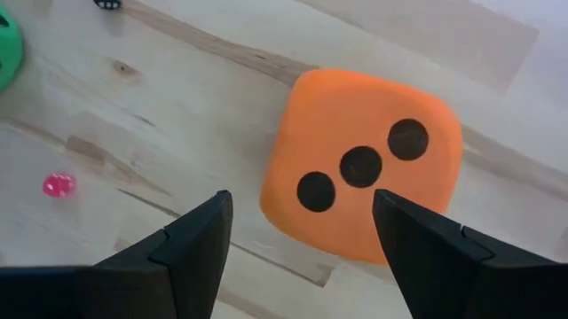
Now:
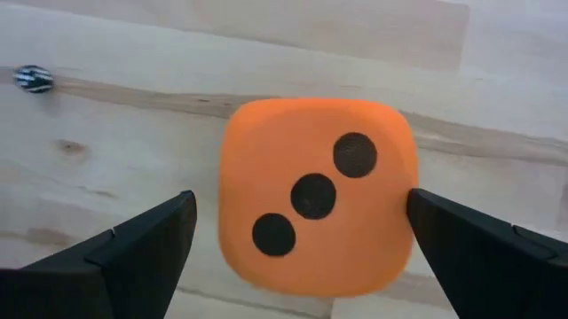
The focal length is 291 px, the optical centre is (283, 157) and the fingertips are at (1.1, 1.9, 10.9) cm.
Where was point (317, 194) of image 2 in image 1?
[365, 165]
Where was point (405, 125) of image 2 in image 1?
[458, 126]
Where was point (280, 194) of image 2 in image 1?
[332, 158]
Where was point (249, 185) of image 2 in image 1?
[309, 142]
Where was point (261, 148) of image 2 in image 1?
[326, 111]
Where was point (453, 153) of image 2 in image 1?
[477, 166]
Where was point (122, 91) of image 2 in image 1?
[184, 28]
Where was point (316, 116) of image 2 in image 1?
[383, 95]
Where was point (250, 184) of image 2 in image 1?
[310, 141]
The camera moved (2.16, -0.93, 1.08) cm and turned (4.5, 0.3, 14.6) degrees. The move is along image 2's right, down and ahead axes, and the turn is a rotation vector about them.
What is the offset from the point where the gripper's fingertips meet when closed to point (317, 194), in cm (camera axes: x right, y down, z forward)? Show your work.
Match in image 1: (365, 165)
Lens distortion: small
Corrected for the turn = (365, 165) rotated by (-4.5, -0.3, -14.6) degrees = (366, 167)
Shift in x = 366 − 317 = 49 px
Pixels from centre = 366 − 283 = 83 px
Depth = (focal length × move right − pixels from centre × move ahead) / shift = (291 × 2.16 − 83 × 1.08) / 49 = (628.56 − 89.64) / 49 = 538.92 / 49 = 11.0 cm
Right of the camera = (x − centre x) × depth / focal length = (317 − 283) × 11.0 / 291 = 1.3 cm
Down from the camera = (y − centre y) × depth / focal length = (194 − 157) × 11.0 / 291 = 1.4 cm
From the fingertips = (right, down, depth) − fingertips = (1.3, 1.4, 11.0) − (1.1, 1.9, 10.9) = (0.2, -0.5, 0.1) cm
Would the fingertips close on that exact spot? yes
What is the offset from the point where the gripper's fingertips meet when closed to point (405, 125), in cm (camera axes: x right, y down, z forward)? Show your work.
Match in image 1: (458, 126)
Lens distortion: small
Corrected for the turn = (458, 126) rotated by (-4.5, -0.3, -14.6) degrees = (444, 107)
Shift in x = 444 − 405 = 39 px
Pixels from centre = 444 − 283 = 161 px
Depth = (focal length × move right − pixels from centre × move ahead) / shift = (291 × 2.16 − 161 × 1.08) / 39 = (628.56 − 173.88) / 39 = 454.68 / 39 = 11.7 cm
Right of the camera = (x − centre x) × depth / focal length = (405 − 283) × 11.7 / 291 = 4.9 cm
Down from the camera = (y − centre y) × depth / focal length = (125 − 157) × 11.7 / 291 = -1.3 cm
From the fingertips = (right, down, depth) − fingertips = (4.9, -1.3, 11.7) − (1.1, 1.9, 10.9) = (3.8, -3.2, 0.8) cm
Would the fingertips close on that exact spot? no
